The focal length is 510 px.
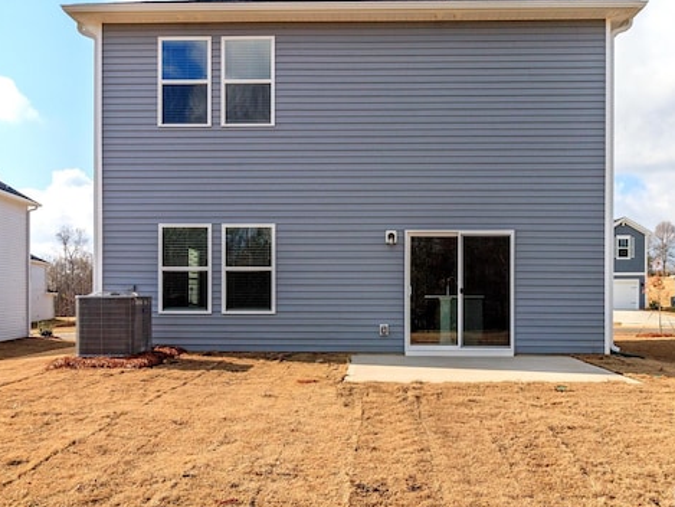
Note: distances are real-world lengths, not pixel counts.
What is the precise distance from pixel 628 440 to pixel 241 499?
3.12 m

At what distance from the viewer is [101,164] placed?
8.89m

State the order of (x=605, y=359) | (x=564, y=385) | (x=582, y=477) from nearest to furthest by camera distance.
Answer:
(x=582, y=477) → (x=564, y=385) → (x=605, y=359)

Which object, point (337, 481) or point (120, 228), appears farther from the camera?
point (120, 228)

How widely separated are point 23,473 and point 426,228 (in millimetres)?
6388

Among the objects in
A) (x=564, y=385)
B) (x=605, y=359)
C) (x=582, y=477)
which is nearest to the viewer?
(x=582, y=477)

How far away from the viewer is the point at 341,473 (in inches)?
141

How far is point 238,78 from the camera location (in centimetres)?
876

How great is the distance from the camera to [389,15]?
832cm

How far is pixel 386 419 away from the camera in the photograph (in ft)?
15.9

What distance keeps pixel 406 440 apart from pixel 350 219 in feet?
16.0

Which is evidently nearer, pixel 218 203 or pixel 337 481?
pixel 337 481

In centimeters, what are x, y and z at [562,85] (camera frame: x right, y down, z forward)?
(382, -285, 838)

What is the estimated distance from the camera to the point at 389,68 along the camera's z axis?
8.54m

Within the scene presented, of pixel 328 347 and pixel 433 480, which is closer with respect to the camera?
pixel 433 480

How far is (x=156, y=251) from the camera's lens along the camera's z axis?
29.1ft

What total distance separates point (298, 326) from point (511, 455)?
17.2 feet

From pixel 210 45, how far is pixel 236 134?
1615 millimetres

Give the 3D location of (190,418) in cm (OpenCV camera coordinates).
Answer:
(-136, 153, 494)

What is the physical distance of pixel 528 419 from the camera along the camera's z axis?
4.75 metres

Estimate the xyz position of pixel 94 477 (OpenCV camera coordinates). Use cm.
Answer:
(-160, 147, 356)

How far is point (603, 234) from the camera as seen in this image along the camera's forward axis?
8.38 meters

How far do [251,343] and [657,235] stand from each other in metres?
53.8
